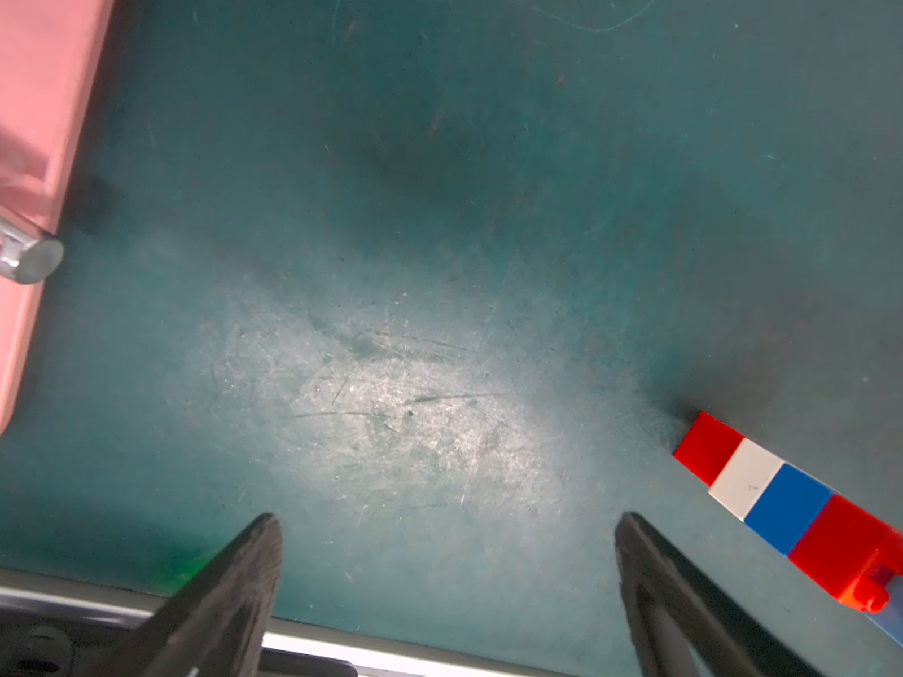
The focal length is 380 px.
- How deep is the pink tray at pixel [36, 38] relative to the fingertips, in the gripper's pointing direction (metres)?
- 0.085 m
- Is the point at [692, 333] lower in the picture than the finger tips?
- no
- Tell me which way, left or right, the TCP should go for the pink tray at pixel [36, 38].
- left
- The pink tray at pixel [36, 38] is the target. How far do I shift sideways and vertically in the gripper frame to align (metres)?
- left: 0.132 m, up: 0.112 m
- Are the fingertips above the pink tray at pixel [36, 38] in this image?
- no
